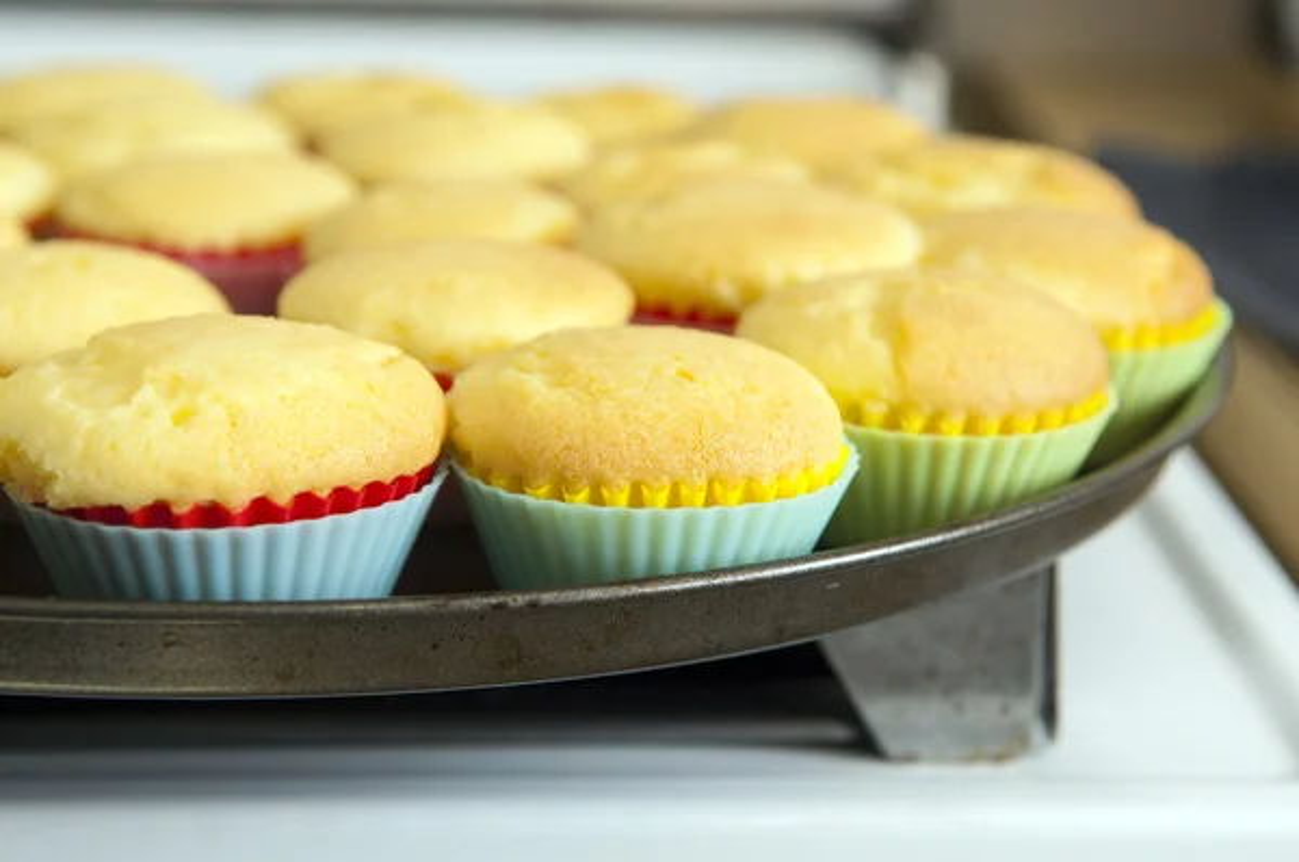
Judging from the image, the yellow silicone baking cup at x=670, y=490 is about 6.2 centimetres long.
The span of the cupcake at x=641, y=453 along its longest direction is 6.8 centimetres.
